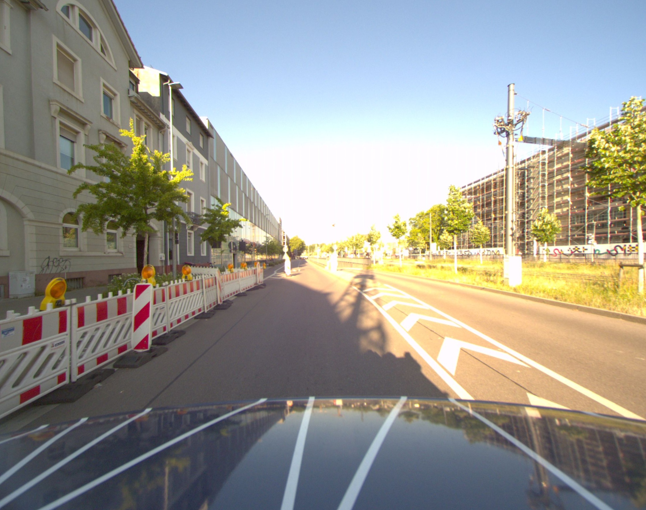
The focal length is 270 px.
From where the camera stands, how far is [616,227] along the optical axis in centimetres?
4152

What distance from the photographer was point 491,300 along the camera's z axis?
950 centimetres

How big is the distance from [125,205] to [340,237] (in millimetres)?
59205

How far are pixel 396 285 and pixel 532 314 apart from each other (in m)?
7.48

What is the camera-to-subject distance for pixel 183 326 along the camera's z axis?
5.99m

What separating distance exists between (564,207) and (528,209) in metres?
5.11

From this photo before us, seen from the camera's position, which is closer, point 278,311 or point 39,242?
point 278,311

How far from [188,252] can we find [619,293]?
87.2 feet

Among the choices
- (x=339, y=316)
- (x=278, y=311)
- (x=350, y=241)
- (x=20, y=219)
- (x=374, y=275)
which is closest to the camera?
(x=339, y=316)

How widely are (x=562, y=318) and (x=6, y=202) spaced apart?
1737cm

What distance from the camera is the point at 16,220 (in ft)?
31.1

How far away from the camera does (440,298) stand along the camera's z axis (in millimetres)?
10152

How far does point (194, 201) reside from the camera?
83.5ft

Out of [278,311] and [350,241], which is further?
[350,241]

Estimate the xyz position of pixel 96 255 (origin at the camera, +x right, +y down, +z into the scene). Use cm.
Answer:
(-1129, 5, 1304)

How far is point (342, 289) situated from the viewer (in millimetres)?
13611

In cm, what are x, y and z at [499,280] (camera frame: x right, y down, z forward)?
(812, 118, 1292)

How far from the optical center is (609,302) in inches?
306

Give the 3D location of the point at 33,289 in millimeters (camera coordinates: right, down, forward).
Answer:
(-10904, 1287, 9737)

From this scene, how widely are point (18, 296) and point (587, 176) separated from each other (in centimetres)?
2013

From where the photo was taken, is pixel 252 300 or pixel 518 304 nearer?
pixel 518 304

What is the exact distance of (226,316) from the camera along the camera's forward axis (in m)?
7.91

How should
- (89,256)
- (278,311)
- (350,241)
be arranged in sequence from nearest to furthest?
(278,311) → (89,256) → (350,241)
